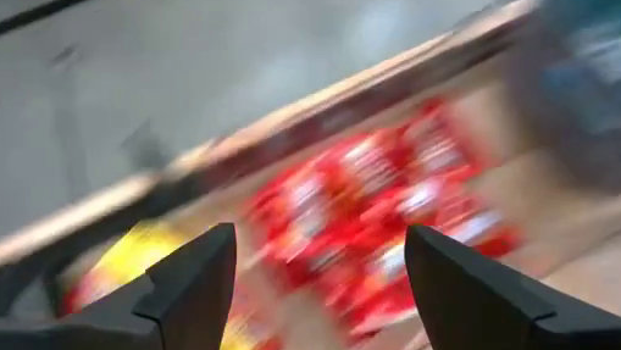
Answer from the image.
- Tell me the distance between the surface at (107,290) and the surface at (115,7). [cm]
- Straight line: 152 centimeters.
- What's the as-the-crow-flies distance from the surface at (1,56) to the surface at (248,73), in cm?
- About 93 centimeters.
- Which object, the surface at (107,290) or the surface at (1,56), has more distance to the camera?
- the surface at (1,56)
